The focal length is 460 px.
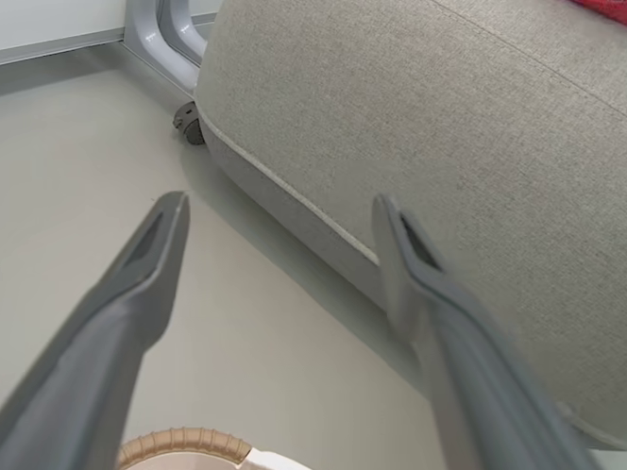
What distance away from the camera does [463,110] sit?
1.185 feet

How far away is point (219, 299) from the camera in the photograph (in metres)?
0.502

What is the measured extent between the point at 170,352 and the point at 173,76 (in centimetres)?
39.8

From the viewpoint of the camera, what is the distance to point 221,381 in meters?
0.442

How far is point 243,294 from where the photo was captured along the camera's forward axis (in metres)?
0.519

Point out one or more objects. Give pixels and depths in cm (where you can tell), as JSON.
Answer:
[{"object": "grey seat", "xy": [512, 142], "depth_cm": 35.3}, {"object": "caster", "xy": [191, 125]}]

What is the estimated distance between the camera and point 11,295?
412mm

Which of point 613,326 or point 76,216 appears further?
point 76,216

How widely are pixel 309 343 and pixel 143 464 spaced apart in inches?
10.44

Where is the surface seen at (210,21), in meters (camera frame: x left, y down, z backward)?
(0.185, -0.387, -0.802)

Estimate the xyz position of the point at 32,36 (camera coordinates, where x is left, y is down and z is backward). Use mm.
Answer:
(363, -258, -549)

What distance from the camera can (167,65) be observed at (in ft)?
2.089

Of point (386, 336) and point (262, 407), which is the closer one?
point (262, 407)

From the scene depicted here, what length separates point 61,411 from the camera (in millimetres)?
63

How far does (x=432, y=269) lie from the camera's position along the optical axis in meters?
0.101

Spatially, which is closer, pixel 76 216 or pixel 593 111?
pixel 593 111

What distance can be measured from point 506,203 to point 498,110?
0.071 metres

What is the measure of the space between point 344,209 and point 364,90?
117mm
